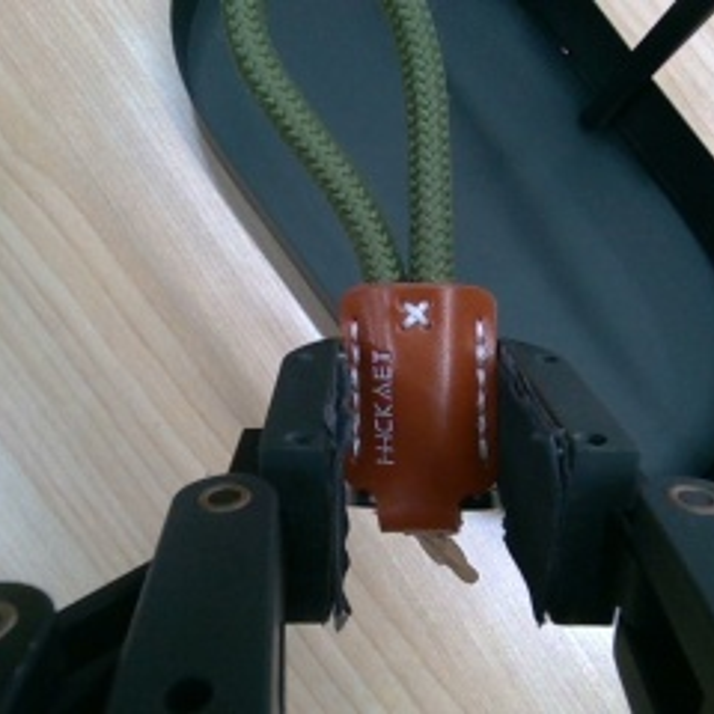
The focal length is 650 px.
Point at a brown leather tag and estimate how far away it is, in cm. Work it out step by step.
Pixel: (420, 328)
Edge pixels: (417, 284), (417, 531)
Apparent span = 531 - 284 = 247 px
True span ≈ 3.6 cm
Distance = focal length × true span / apparent span = 650 × 3.6 / 247 = 9.5 cm
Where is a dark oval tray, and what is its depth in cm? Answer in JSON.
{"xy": [617, 245], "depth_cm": 27.2}
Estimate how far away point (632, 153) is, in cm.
27.7
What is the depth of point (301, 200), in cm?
26.2
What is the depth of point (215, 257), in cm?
25.6
